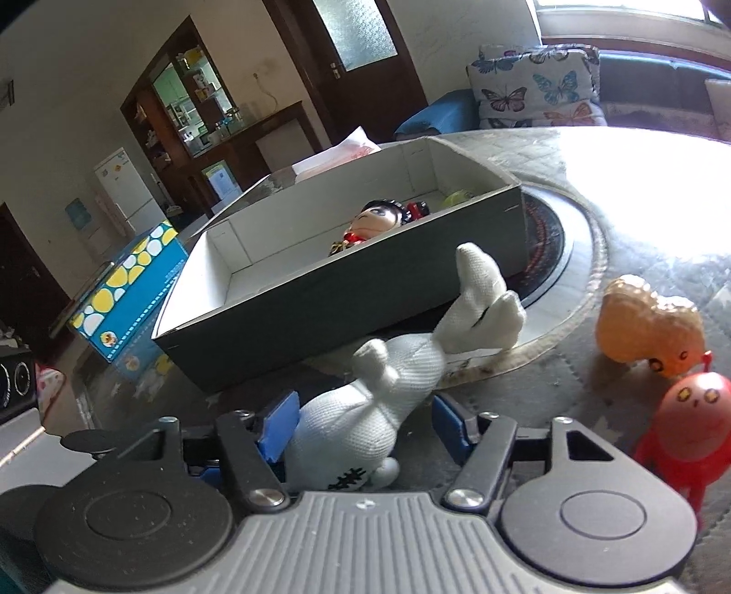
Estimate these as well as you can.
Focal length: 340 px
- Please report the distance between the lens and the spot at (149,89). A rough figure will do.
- 10 ft
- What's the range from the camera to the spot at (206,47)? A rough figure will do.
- 7 ft
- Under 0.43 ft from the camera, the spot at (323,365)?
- nope
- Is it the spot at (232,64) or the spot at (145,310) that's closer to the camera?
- the spot at (145,310)
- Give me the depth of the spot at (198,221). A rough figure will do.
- 12 ft
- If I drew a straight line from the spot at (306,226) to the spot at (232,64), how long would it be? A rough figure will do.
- 9 ft
